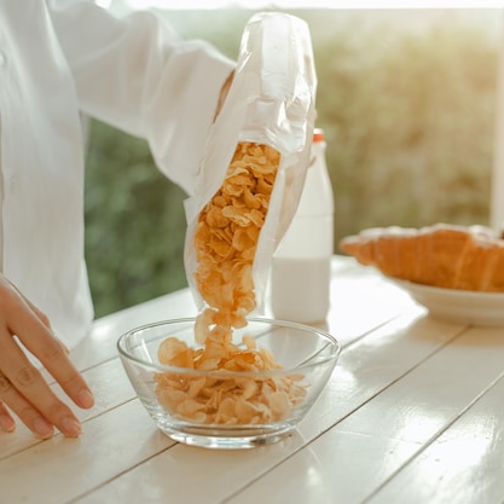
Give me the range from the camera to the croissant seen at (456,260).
54.3 in
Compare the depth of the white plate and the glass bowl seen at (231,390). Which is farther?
The white plate
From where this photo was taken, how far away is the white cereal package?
40.5 in
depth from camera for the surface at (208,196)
40.3 in
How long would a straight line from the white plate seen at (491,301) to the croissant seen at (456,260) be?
2.2 in
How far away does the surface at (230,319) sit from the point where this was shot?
40.8 in
